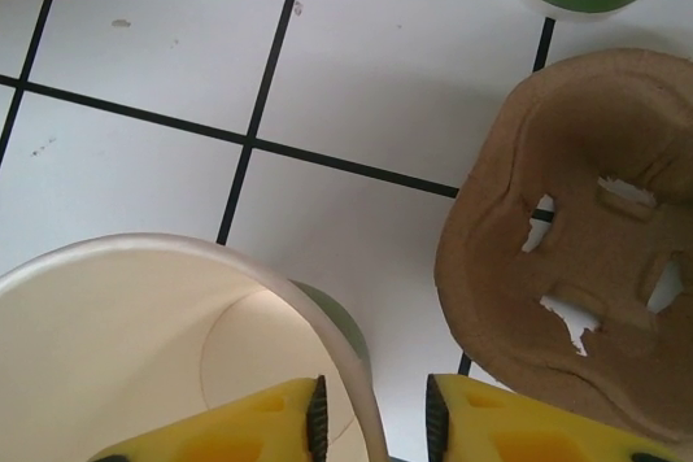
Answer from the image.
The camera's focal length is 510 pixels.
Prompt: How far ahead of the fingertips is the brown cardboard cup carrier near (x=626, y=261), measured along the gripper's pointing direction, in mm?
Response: Still 85 mm.

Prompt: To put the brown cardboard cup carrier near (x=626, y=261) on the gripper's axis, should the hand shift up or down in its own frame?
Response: It's down in the gripper's frame.

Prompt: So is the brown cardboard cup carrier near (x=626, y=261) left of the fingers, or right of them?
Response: My answer: right.

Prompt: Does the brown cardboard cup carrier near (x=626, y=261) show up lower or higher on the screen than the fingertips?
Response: In the picture, the brown cardboard cup carrier near (x=626, y=261) appears higher than the fingertips.

